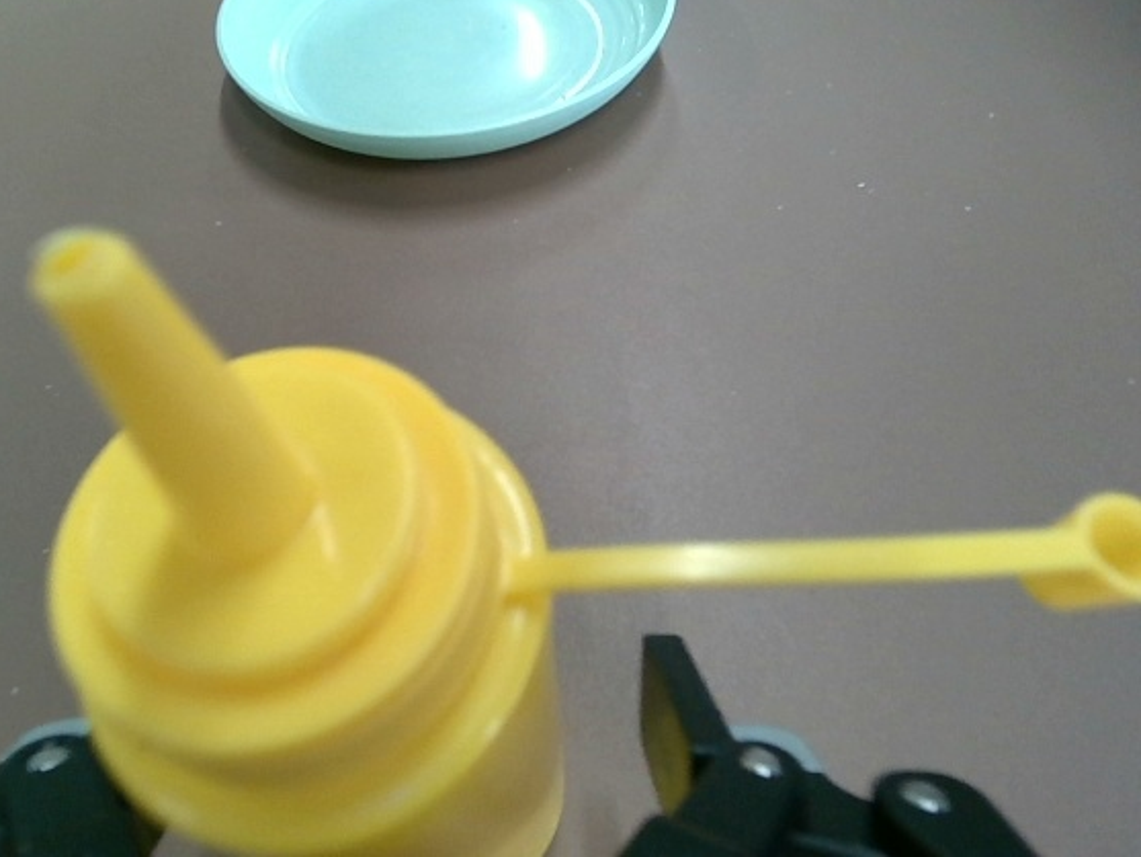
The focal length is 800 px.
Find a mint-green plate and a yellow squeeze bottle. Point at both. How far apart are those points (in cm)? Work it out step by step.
Mint-green plate: pixel (447, 19), depth ≈ 36.9 cm
Yellow squeeze bottle: pixel (302, 614), depth ≈ 7.5 cm
Gap across the image ≈ 18.6 cm
Depth gap = 36.9 - 7.5 = 29.4 cm
Total distance = √(gap across the image² + depth gap²) = √(18.6² + 29.4²) = 34.8 cm
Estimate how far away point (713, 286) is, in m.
0.273
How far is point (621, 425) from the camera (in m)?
0.244
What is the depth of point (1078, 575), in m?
0.117
